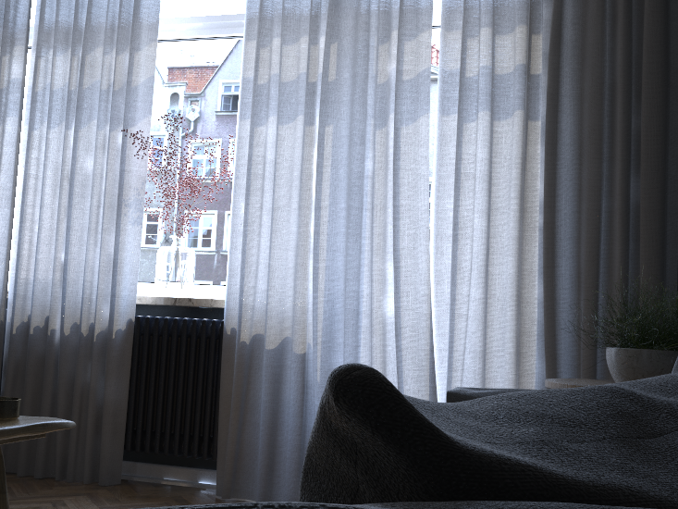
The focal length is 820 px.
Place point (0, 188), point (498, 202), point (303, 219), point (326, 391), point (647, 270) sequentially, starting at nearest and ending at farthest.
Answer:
point (326, 391) < point (647, 270) < point (498, 202) < point (303, 219) < point (0, 188)

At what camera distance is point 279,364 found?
135 inches

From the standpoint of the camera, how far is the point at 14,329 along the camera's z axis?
149 inches

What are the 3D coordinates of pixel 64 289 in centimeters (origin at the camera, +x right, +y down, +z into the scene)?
(-124, 16, 373)

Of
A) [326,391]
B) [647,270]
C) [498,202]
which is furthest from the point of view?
[498,202]

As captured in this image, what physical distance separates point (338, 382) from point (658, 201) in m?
2.92

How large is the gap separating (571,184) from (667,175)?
0.35 meters

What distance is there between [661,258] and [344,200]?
127cm

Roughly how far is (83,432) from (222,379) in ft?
2.29

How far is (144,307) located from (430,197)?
1422mm

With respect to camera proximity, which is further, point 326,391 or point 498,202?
point 498,202

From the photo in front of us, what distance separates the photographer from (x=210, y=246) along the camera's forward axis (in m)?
4.02

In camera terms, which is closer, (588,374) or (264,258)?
(588,374)

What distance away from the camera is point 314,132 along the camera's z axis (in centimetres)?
346

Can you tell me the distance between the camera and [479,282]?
3.24m

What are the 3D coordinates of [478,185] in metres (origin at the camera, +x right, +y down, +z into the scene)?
(0.56, -0.28, 3.28)

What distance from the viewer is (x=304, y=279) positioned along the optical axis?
11.1 ft

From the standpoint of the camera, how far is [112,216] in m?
3.72

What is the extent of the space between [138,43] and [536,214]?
6.44 ft

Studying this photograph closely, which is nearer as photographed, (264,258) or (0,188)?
(264,258)

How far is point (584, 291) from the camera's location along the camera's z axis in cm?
308

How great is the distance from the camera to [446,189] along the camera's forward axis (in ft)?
10.8

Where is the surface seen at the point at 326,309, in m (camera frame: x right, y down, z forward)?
(-0.05, 0.22, 3.35)
